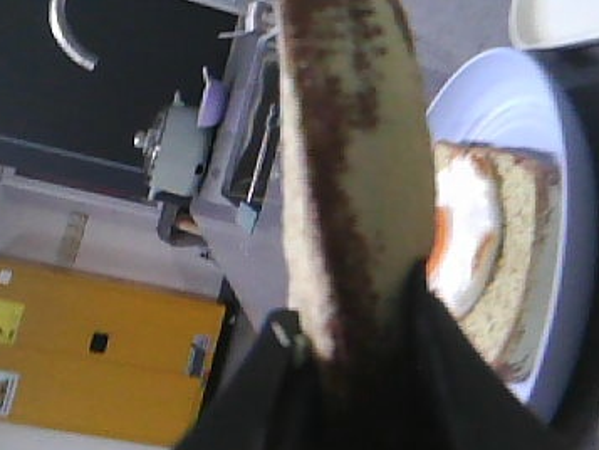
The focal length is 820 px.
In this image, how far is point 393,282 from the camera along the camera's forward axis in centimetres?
10.2

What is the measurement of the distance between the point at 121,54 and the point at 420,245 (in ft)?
7.371

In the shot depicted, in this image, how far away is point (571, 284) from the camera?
0.308 metres

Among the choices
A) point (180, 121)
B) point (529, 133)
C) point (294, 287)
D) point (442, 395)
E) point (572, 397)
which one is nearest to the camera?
point (442, 395)

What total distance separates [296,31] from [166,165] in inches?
81.39

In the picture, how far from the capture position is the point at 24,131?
224.2 centimetres

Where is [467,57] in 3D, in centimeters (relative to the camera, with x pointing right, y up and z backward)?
(10.8, 10.7, -51.9)

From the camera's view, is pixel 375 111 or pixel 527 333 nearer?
pixel 375 111

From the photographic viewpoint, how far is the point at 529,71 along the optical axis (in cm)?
37.1

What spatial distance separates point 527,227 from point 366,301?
25.8 cm

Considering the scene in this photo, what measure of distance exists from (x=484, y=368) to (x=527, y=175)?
0.273 meters

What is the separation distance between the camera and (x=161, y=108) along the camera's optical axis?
2189 millimetres

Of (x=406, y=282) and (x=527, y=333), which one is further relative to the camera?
(x=527, y=333)

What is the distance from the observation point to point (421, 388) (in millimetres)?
95

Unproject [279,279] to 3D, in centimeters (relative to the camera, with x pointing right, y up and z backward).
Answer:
(-2.2, -6.0, -93.4)

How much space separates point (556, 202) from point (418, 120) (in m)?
0.248

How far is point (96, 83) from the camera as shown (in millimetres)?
2247

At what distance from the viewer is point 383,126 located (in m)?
0.103

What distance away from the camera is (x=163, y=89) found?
89.41 inches

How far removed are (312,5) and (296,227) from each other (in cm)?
3.0

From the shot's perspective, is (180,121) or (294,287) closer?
(294,287)

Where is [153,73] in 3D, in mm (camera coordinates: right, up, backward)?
(-400, 416, -2262)

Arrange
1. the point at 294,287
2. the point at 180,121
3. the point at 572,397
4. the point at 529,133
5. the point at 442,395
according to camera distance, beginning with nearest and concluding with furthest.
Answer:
the point at 442,395, the point at 294,287, the point at 572,397, the point at 529,133, the point at 180,121
